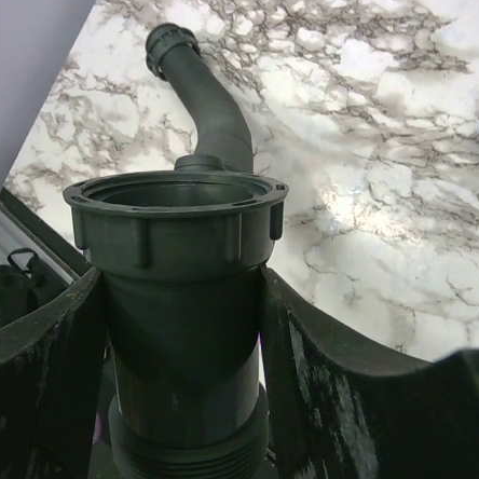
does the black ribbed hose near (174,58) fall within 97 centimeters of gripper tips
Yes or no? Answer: Yes
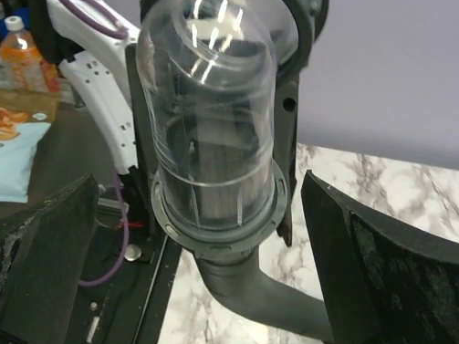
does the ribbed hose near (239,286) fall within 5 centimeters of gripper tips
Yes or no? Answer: No
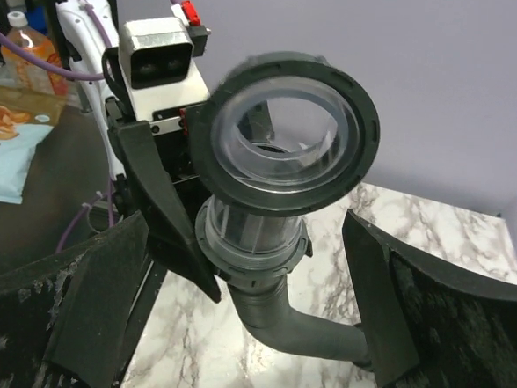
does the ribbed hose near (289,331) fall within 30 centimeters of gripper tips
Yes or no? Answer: Yes
